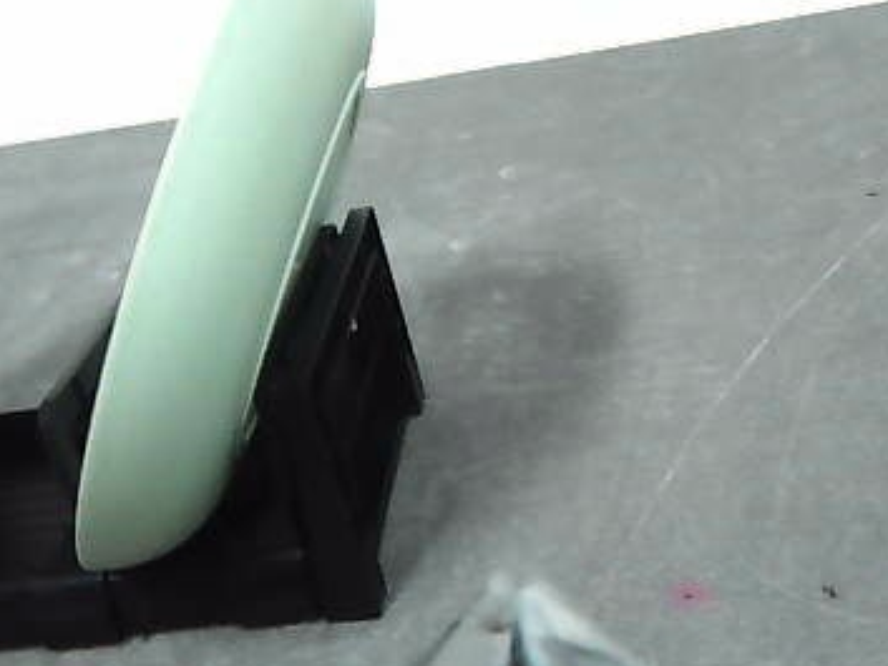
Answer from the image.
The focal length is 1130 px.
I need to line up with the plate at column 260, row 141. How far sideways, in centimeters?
left 5.5 centimeters
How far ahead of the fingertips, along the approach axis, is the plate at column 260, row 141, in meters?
0.134 meters
